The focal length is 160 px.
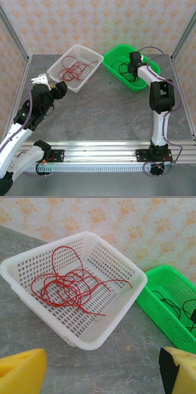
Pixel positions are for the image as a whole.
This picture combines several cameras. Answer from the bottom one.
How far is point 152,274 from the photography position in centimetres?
58.0

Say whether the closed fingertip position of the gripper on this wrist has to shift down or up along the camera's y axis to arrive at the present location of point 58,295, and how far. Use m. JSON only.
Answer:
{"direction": "up", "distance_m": 0.036}

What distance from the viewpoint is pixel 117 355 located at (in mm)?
427

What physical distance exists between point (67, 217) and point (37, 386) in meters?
0.539

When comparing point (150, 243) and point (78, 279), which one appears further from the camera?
point (150, 243)

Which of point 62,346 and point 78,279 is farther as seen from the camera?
point 78,279

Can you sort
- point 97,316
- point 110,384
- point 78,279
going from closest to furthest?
point 110,384 → point 97,316 → point 78,279

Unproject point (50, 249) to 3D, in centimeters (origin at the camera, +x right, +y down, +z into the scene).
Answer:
(-12.5, -12.3, 42.3)

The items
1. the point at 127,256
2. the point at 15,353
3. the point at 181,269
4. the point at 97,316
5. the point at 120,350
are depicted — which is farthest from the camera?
the point at 181,269

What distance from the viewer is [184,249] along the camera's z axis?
1.982 feet

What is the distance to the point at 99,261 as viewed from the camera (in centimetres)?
57.5

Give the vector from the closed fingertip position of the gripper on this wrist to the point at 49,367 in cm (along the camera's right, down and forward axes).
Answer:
(-10.6, 12.0, 25.0)

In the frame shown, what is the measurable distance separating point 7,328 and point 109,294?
31.1 cm

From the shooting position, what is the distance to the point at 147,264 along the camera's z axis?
2.168 ft

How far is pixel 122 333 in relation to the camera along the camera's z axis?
47.5cm

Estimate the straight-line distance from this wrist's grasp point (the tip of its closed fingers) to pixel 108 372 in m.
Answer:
0.332

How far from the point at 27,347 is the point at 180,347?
1.473 ft

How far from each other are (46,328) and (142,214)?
1.480ft

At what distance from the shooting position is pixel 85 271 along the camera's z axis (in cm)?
56.6

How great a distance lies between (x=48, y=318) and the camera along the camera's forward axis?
0.968 feet

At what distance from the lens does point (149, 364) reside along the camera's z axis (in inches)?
17.68

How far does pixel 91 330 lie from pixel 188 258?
49.7cm

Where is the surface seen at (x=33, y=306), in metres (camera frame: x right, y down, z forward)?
(-0.119, 0.019, 0.299)

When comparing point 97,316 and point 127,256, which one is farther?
point 127,256

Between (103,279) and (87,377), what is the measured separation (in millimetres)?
329

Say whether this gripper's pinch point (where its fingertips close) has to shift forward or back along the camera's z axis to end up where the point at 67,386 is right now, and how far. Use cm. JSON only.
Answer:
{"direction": "forward", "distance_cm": 24.2}

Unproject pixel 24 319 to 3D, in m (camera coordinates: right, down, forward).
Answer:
(-0.177, 0.055, 0.385)
